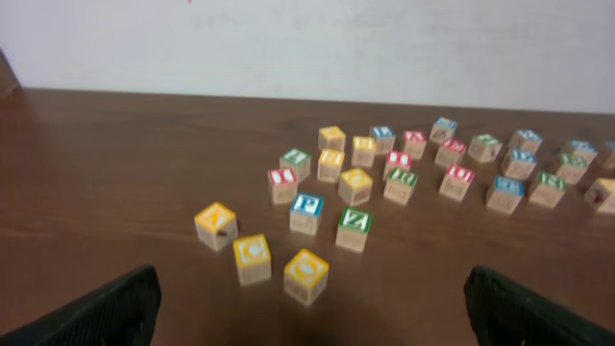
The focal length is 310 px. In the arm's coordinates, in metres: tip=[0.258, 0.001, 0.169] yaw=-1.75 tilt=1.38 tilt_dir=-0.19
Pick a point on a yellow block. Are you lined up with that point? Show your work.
Yellow block: at (306, 267)
Spot straight below the gripper: below the image
Offset right in the image ≈ 0.007 m
Offset up in the image ≈ 0.112 m
Image right, in the arm's axes = (cos(yaw), sin(yaw)) = (cos(-1.75), sin(-1.75)) = (-0.178, -0.984)
Image up, in the arm's axes = (-sin(yaw), cos(yaw)) = (0.984, -0.178)
Move = offset right × image right + offset up × image up = 0.007 × (-0.178, -0.984) + 0.112 × (0.984, -0.178) = (0.109, -0.027) m
Goal = tip + move = (0.258, 0.001) + (0.109, -0.027) = (0.367, -0.026) m
Distance to move = √(0.109² + (-0.027)²) = 0.112 m
Lined up (within 0.02 m)? 0.112 ≥ 0.02, so no
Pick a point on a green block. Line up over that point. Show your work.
Green block: at (356, 220)
Spot straight below the gripper: below the image
Offset right in the image ≈ 0.057 m
Offset up in the image ≈ 0.170 m
Image right, in the arm's axes = (cos(yaw), sin(yaw)) = (cos(-1.75), sin(-1.75)) = (-0.178, -0.984)
Image up, in the arm's axes = (-sin(yaw), cos(yaw)) = (0.984, -0.178)
Move = offset right × image right + offset up × image up = 0.057 × (-0.178, -0.984) + 0.170 × (0.984, -0.178) = (0.157, -0.086) m
Goal = tip + move = (0.258, 0.001) + (0.157, -0.086) = (0.415, -0.085) m
Distance to move = √(0.157² + (-0.086)²) = 0.179 m
Lined up already (within 0.02 m)? 0.179 ≥ 0.02, so no
